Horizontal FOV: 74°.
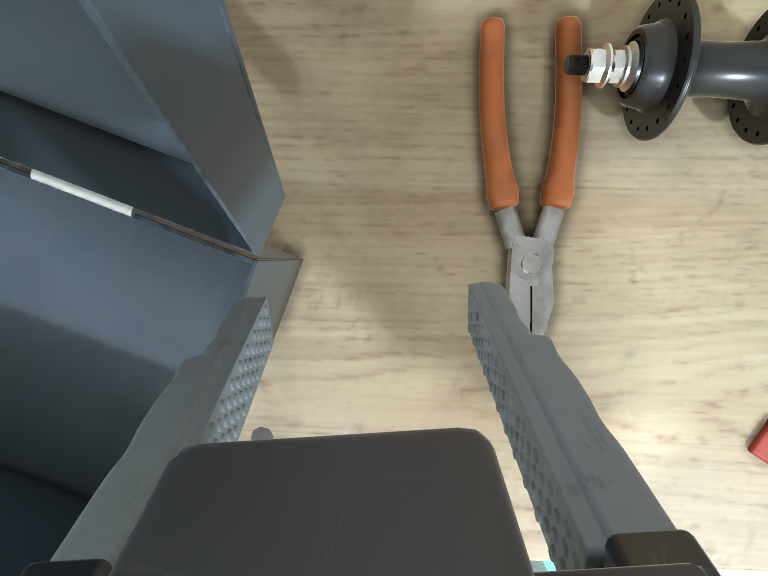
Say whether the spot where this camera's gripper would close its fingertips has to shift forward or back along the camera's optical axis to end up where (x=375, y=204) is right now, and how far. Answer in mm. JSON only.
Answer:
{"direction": "forward", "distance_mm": 124}

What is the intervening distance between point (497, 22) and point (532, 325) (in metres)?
0.163

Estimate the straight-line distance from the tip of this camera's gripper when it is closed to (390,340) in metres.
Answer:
0.131

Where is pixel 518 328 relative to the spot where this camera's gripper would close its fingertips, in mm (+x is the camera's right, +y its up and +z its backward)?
(40, -2, 35)

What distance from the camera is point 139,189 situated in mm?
193

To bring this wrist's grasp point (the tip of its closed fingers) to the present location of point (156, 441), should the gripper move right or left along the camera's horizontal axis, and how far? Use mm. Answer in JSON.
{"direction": "left", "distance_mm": 40}

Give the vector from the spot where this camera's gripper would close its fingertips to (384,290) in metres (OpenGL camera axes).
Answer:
(0.005, 0.007, -0.127)

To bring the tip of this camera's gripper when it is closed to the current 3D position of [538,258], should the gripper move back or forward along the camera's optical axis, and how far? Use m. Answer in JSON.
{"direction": "forward", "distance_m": 0.110}

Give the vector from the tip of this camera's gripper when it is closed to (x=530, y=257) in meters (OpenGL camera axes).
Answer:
(0.084, 0.025, -0.110)

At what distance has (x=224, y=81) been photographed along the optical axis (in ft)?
0.360

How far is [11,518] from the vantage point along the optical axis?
267mm

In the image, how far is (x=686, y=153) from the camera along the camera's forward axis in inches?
11.32

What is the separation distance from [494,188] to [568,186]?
0.129 ft

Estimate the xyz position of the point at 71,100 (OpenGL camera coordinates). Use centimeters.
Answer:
(-10.8, 6.5, -17.7)

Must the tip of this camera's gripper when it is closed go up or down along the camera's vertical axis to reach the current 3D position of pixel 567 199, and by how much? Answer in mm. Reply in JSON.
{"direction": "up", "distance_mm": 56}

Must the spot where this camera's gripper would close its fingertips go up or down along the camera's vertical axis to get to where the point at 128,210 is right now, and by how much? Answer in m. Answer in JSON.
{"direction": "up", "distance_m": 0.037}

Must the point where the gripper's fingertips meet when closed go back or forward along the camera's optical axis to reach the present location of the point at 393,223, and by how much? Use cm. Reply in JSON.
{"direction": "forward", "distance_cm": 12.4}

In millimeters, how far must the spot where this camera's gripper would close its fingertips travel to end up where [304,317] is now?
135

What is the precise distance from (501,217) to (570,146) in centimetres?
5.2

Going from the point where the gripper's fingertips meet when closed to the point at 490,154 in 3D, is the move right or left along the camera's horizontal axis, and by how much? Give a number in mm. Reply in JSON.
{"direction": "right", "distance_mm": 62}
